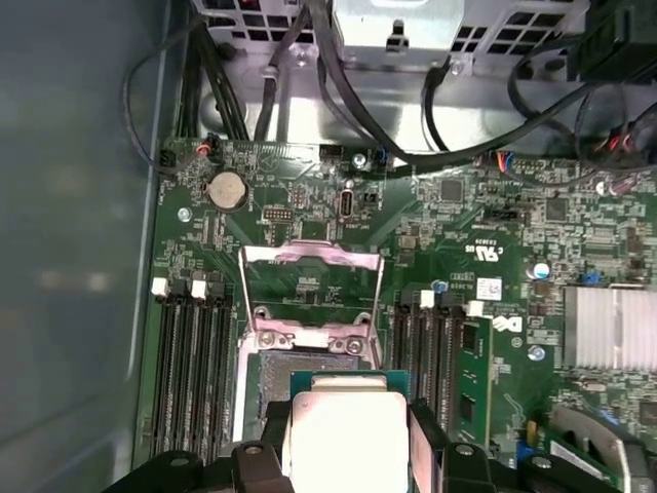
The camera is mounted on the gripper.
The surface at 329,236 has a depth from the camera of 22 cm.
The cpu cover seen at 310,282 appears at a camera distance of 22 cm.
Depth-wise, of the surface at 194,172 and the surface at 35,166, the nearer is the surface at 35,166.
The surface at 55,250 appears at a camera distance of 15 cm.
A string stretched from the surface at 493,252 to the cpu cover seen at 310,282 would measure 10 cm.
